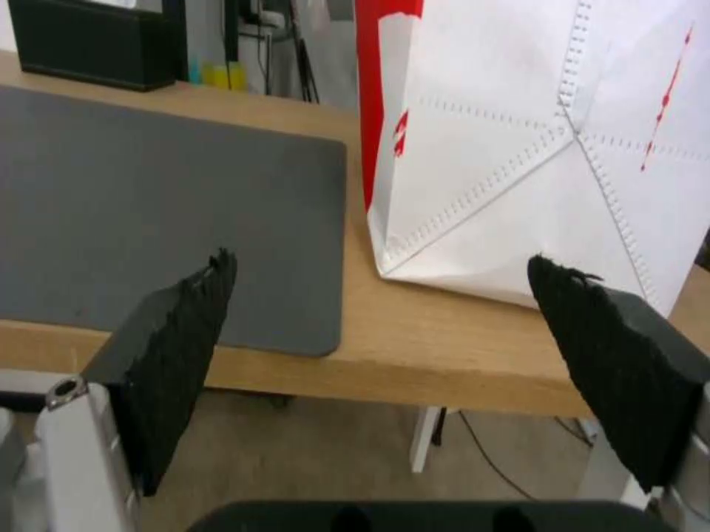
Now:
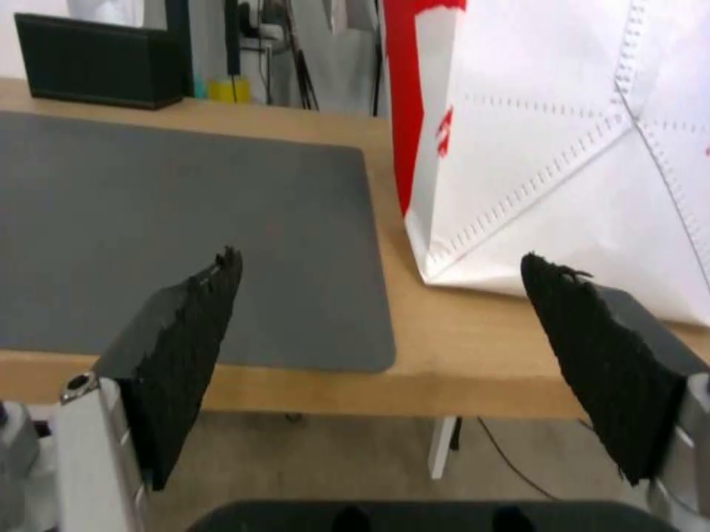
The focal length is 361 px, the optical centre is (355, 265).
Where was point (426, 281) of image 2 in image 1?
[382, 275]
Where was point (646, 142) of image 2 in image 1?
[586, 155]
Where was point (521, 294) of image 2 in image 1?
[472, 292]
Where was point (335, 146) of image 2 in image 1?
[320, 139]
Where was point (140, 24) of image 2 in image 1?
[133, 4]
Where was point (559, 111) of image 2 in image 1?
[506, 120]
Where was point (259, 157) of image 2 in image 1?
[242, 145]
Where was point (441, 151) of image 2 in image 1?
[397, 151]
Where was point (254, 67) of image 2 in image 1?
[252, 54]
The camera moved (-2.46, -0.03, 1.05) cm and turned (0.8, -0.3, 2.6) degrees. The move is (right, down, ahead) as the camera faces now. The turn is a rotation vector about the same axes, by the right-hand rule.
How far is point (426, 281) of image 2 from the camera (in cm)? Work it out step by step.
In image 1: (382, 275)
Lens distortion: small
Without the rotation = (382, 275) rotated by (-0.8, 0.3, -2.6) degrees = (384, 279)
Parallax in x = 384 - 426 = -42 px
Pixels from centre = 384 - 355 = 29 px
Depth = (focal length * move right - pixels from centre * move ahead) / parallax = (361 * (-2.46) - 29 * 1.05) / (-42) = (-888.06 - 30.45) / (-42) = -918.51 / (-42) = 21.9 cm
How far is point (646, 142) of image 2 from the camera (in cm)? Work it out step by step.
In image 1: (586, 155)
Lens distortion: small, but non-square pixels can throw off triangulation
Depth ~ 18.0 cm
